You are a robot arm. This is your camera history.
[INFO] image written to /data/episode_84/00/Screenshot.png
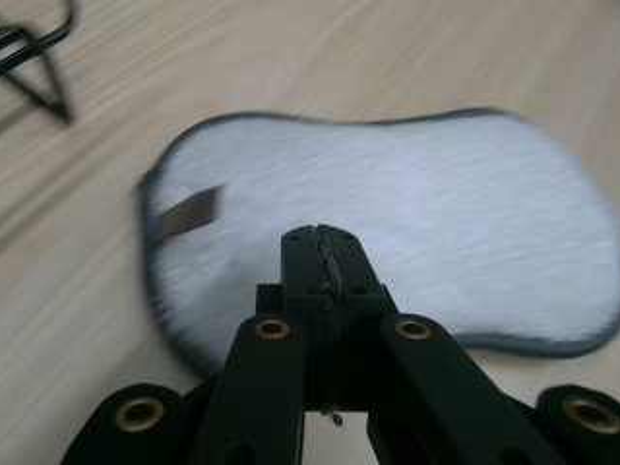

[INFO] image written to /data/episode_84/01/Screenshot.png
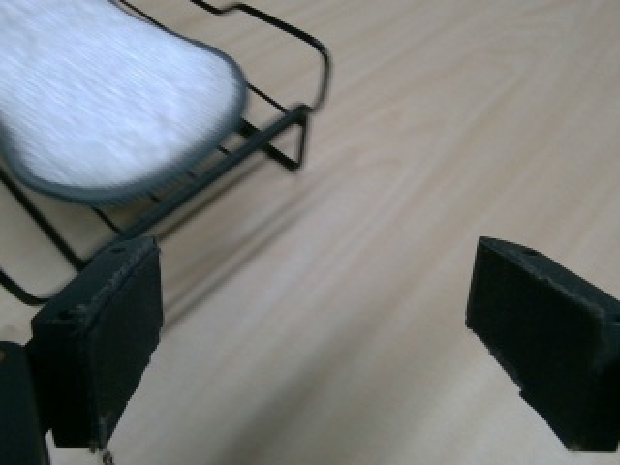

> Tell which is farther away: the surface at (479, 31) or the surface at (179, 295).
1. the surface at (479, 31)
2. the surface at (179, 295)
1. the surface at (479, 31)
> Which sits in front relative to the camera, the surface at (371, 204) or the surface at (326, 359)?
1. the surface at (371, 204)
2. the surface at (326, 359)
2. the surface at (326, 359)
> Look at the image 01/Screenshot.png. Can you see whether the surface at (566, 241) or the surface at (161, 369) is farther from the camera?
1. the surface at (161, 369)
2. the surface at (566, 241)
2. the surface at (566, 241)
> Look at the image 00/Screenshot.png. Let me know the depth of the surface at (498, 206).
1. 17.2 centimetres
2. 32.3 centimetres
1. 17.2 centimetres
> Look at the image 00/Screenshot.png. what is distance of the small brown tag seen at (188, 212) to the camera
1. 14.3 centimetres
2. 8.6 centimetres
1. 14.3 centimetres
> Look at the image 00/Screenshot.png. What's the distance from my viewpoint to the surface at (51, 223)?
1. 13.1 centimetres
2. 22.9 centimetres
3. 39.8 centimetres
1. 13.1 centimetres
